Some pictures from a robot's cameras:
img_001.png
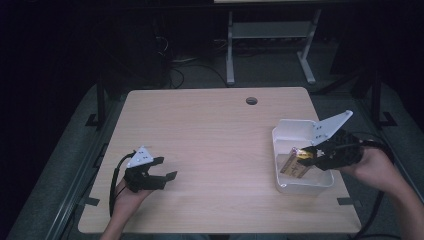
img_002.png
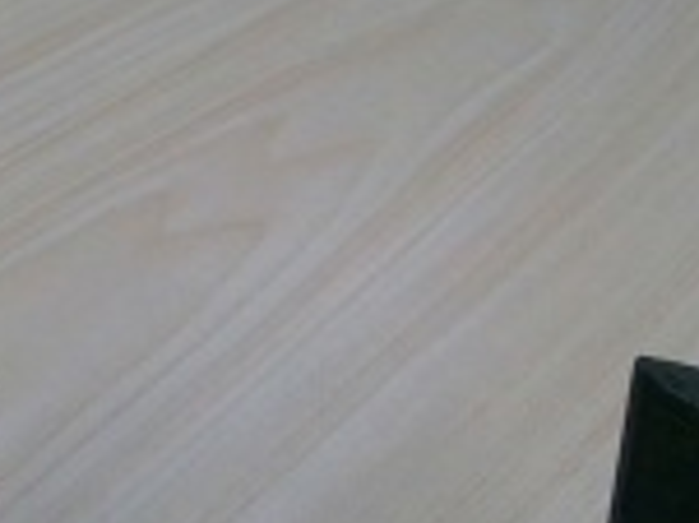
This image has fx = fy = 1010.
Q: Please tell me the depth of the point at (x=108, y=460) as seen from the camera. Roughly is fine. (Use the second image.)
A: Approx. 18 centimetres.
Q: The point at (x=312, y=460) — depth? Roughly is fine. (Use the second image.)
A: Approx. 19 centimetres.
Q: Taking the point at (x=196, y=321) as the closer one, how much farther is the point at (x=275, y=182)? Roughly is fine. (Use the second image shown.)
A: Approx. 3 centimetres.
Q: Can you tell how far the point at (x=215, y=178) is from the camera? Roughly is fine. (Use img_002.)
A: Approx. 24 centimetres.
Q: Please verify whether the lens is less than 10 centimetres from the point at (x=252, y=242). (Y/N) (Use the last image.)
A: N.
